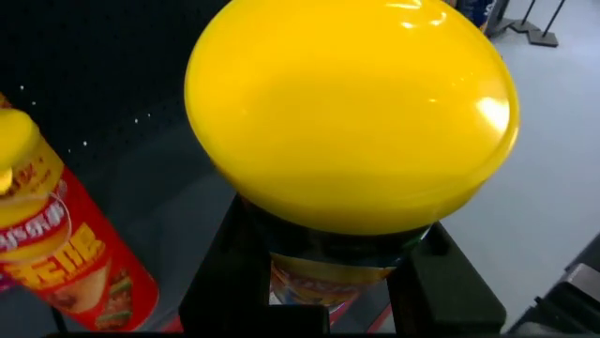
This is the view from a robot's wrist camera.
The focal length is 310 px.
[request] What is the distance between the surface at x=133, y=61 and the surface at x=149, y=123, measured point to point?
[reply] 9.8 cm
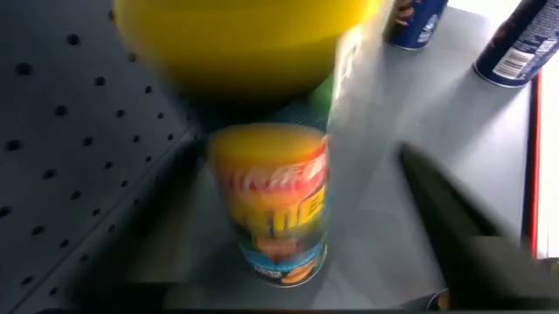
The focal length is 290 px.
[request] What is the distance between the surface at x=472, y=35 and the surface at x=209, y=296, measured point to point?
[reply] 49.0 cm
